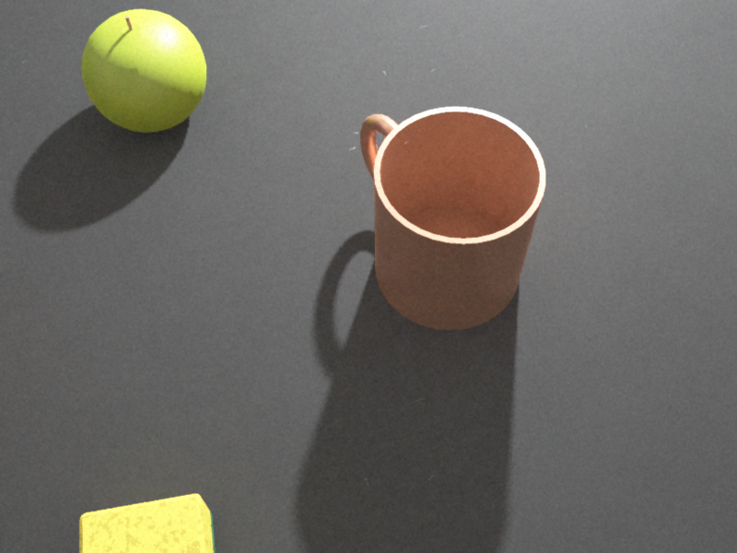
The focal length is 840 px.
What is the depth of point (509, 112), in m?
0.591
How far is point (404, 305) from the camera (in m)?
0.498
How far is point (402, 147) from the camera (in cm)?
47.5
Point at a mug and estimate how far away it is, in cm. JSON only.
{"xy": [451, 197], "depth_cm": 53.6}
